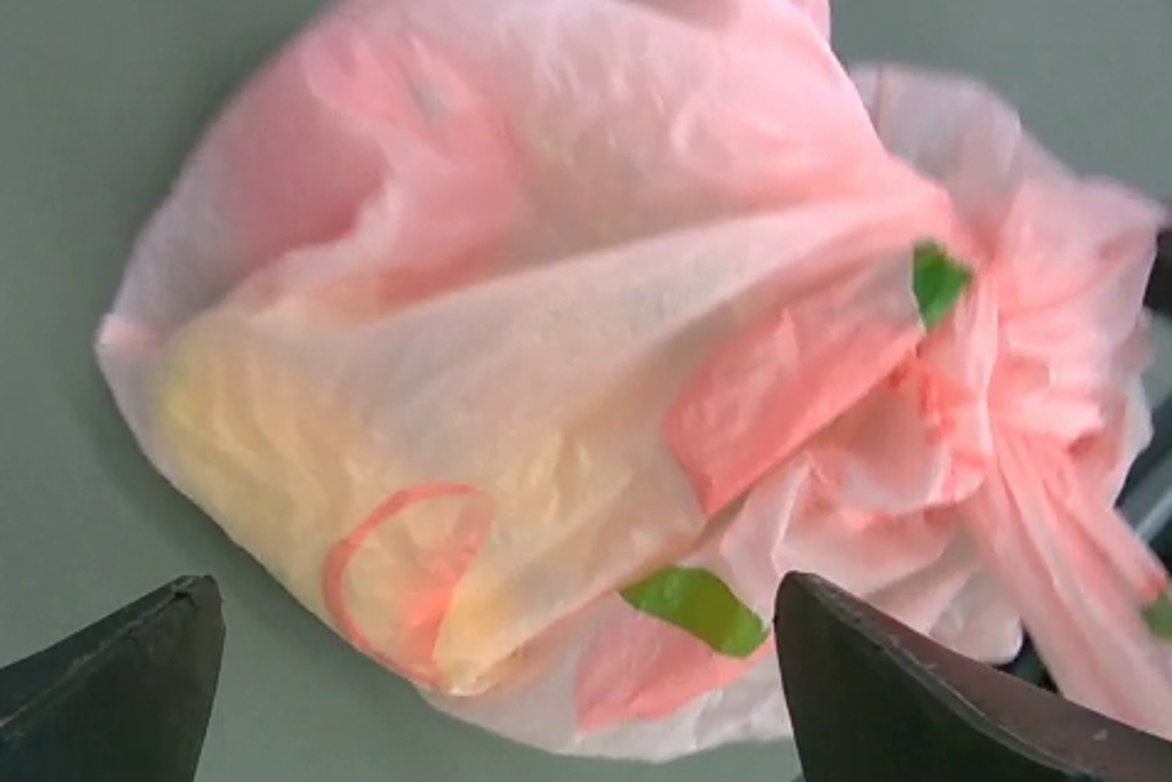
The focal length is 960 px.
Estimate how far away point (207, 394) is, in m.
0.221
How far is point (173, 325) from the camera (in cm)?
25.0
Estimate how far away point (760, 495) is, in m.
0.203
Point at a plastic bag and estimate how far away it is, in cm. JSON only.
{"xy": [561, 313], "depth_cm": 20.3}
